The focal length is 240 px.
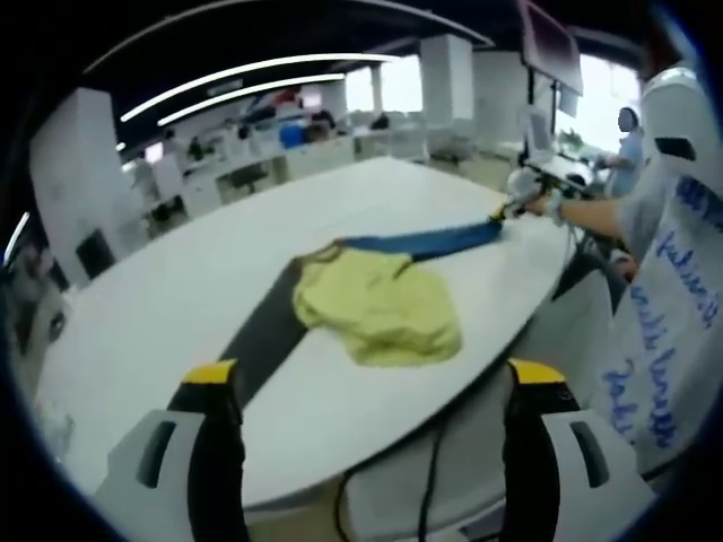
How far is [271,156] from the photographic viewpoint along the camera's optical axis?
215.0 centimetres

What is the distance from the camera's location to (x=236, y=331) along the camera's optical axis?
1.336 ft

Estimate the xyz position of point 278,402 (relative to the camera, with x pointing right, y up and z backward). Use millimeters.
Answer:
(-138, -205, -296)

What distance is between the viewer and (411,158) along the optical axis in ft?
8.094

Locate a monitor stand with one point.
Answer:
(555, 99)

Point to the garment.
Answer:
(379, 305)

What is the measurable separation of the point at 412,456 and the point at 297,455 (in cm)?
14.9

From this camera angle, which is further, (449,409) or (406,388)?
(406,388)

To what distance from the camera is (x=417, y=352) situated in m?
0.350

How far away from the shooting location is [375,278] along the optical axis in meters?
0.489

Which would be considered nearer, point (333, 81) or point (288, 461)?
point (288, 461)

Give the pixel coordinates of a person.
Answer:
[667, 282]

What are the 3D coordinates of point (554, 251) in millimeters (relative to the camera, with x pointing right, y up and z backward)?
(509, 37, -527)

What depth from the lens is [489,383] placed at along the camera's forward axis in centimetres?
29.5

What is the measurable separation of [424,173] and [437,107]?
3.633m

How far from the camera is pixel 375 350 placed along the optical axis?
0.357 m

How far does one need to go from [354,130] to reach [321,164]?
0.705 m

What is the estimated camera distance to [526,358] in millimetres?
314

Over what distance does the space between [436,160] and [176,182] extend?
3506 mm

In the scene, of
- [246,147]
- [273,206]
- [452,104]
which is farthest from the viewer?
[452,104]
